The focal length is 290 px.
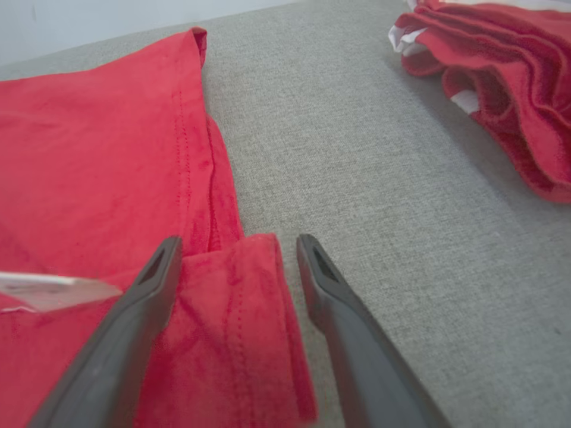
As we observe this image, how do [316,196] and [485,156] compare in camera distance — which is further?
[485,156]

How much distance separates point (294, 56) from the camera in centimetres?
21.4

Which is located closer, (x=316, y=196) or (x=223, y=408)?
(x=223, y=408)

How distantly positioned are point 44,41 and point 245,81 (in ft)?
1.26

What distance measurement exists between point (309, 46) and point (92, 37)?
35.1 centimetres

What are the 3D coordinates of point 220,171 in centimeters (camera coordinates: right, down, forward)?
(-3.1, -2.0, 13.7)

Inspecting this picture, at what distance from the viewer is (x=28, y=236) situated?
11.8 cm

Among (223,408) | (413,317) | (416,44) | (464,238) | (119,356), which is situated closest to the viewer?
(119,356)

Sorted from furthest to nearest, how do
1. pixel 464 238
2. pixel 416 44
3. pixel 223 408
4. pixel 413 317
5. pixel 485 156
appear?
pixel 416 44 → pixel 485 156 → pixel 464 238 → pixel 413 317 → pixel 223 408

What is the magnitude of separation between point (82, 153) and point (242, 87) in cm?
10.3

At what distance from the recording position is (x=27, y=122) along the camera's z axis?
0.16 m

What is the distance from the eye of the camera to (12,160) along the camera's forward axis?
0.14m

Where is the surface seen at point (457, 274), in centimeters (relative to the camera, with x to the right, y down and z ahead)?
(6.6, 2.4, 11.9)

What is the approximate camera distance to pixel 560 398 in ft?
0.32

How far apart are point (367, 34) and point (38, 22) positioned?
0.42 metres

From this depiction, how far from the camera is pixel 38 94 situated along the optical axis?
178mm

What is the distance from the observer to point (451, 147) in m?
0.16

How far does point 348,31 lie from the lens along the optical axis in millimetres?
242

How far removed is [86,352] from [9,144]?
167 mm

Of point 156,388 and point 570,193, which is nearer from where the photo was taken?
point 156,388

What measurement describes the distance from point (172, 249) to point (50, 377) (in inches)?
2.53

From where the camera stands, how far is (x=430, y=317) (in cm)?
10.9

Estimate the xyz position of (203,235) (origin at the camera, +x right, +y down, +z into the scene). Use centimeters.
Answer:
(-3.5, 0.9, 12.0)
